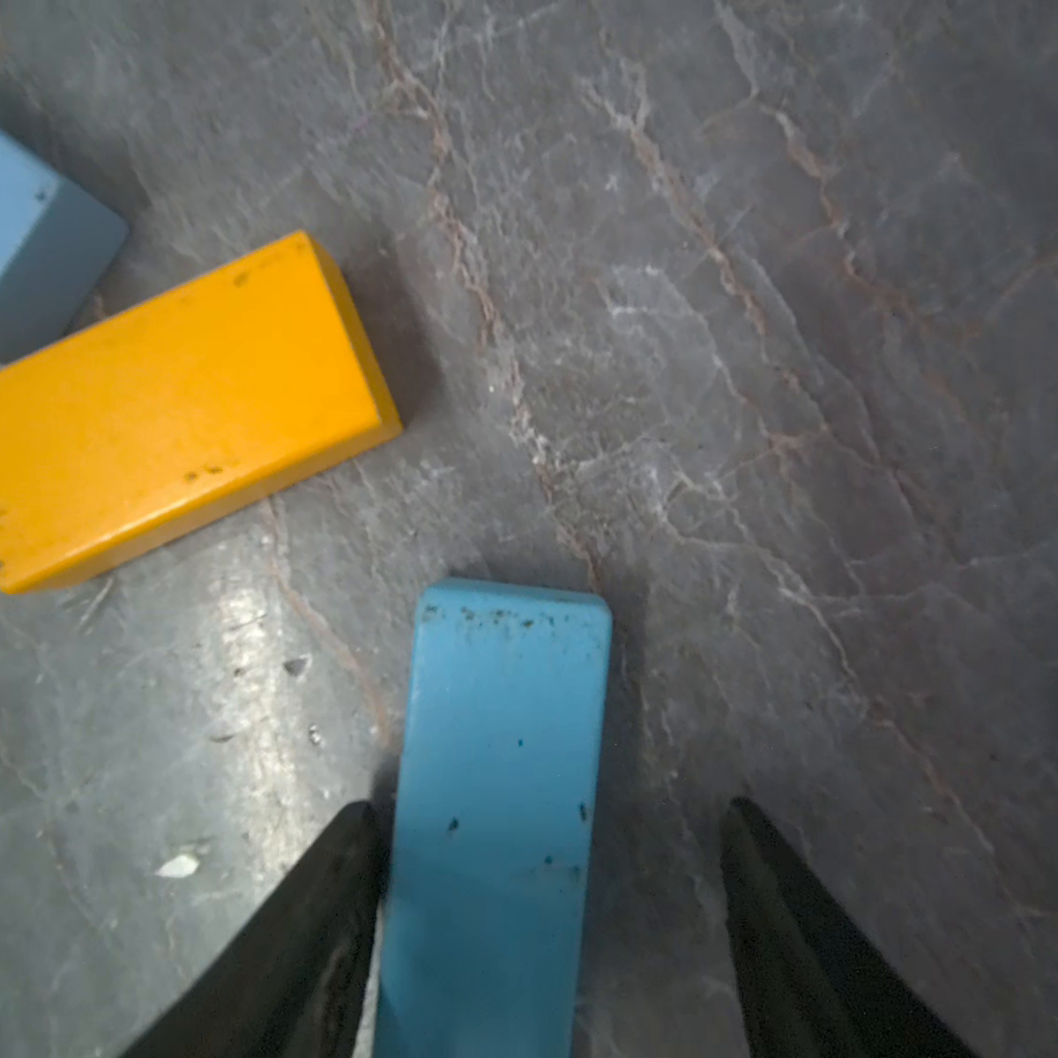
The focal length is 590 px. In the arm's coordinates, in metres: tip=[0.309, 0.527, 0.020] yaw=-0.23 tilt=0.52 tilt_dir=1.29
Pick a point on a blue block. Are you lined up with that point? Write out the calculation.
Blue block: at (497, 733)
Spot straight below the gripper: (554, 850)
Offset right in the picture ≈ -0.009 m
Offset up in the picture ≈ 0.021 m
Picture right, in the arm's axes = (cos(yaw), sin(yaw)) = (cos(-0.23), sin(-0.23)) = (0.974, -0.228)
Picture up, in the arm's axes = (-sin(yaw), cos(yaw)) = (0.228, 0.974)
Move = offset right × picture right + offset up × picture up = -0.009 × (0.974, -0.228) + 0.021 × (0.228, 0.974) = (-0.004, 0.023) m
New position = tip + move = (0.309, 0.527) + (-0.004, 0.023) = (0.305, 0.550) m
Distance to move = √((-0.004)² + 0.023²) = 0.023 m
Lined up (within 0.02 m)? 0.023 ≥ 0.02, so no
